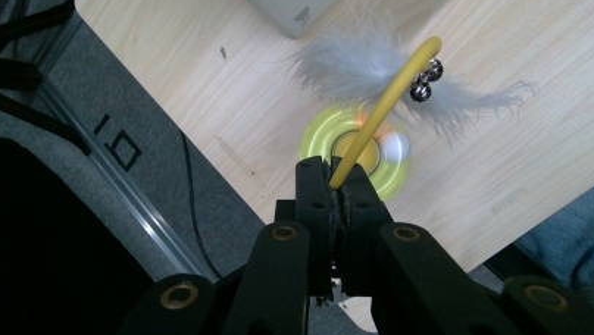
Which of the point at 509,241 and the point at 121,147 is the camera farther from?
The point at 121,147.

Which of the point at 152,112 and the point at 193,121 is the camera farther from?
The point at 152,112.

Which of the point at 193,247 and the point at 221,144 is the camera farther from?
The point at 193,247.

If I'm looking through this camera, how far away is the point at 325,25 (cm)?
35.7 cm.

